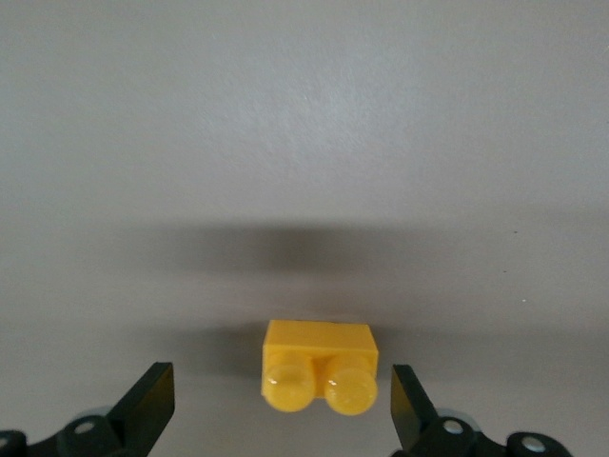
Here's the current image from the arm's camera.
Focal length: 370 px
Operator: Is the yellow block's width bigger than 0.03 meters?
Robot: yes
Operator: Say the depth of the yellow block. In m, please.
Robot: 0.204 meters
